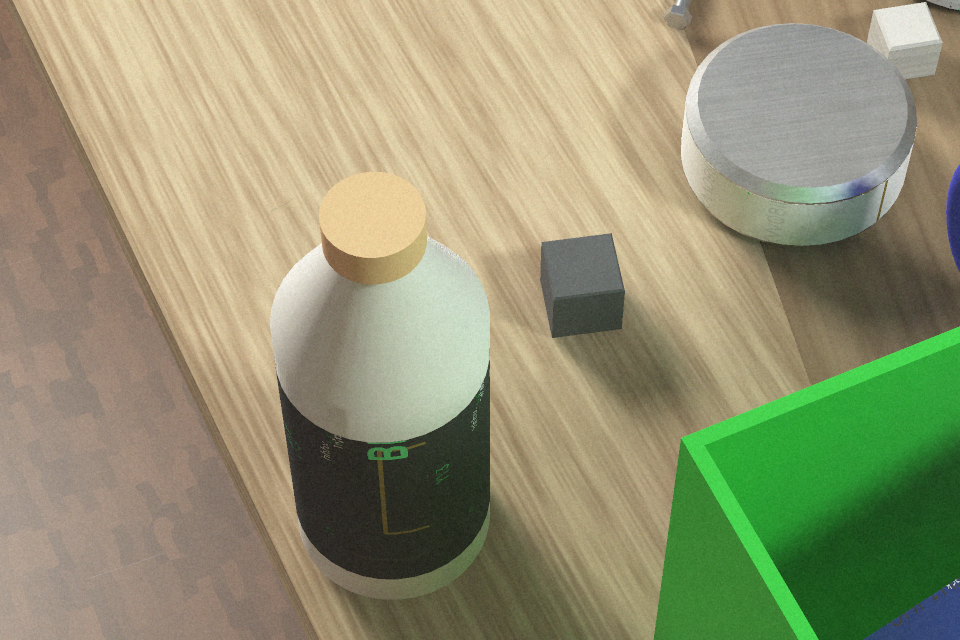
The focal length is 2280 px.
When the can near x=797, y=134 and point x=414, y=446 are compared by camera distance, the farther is the can near x=797, y=134.
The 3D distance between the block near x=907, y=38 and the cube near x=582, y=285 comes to 173 mm.
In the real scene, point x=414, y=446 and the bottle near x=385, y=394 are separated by 28 mm, point to point.
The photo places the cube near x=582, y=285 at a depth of 805 mm.
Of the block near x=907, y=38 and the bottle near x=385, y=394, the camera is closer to the bottle.
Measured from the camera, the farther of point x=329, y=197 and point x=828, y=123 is point x=828, y=123.
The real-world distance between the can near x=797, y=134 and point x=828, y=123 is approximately 13 mm.
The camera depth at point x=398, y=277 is 642 mm.
